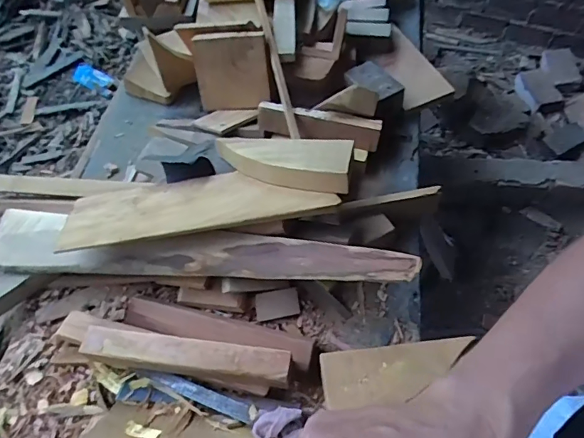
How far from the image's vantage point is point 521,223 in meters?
1.514

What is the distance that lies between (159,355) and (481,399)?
1.622ft

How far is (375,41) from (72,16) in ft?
4.911

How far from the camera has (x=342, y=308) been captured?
736 mm

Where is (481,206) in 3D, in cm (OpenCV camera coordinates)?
(61.7, -4.1, 153.1)

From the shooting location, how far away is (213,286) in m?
0.726

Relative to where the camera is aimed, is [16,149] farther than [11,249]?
Yes

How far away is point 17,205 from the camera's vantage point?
2.756ft

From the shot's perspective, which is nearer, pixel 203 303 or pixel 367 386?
pixel 367 386

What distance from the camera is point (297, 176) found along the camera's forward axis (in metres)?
0.703

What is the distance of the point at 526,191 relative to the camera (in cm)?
149.4

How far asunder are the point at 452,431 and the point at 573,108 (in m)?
1.863

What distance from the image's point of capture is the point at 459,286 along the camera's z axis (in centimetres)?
142.6

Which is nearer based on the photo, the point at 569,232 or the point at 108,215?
the point at 108,215

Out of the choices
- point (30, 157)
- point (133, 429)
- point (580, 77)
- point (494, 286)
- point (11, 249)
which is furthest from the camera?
point (580, 77)

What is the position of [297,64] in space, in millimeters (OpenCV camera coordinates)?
(11, -296, 900)

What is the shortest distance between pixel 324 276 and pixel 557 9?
1768 mm

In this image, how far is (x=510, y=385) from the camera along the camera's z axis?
0.244 meters

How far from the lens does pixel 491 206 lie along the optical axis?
1530 millimetres

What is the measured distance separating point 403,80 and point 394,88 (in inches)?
3.38

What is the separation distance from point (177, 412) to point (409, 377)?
12.64 inches

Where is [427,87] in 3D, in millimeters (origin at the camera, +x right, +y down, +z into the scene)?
(282, -274, 980)

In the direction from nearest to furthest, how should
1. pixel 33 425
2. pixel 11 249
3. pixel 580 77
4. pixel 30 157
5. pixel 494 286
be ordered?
pixel 33 425 < pixel 11 249 < pixel 494 286 < pixel 30 157 < pixel 580 77
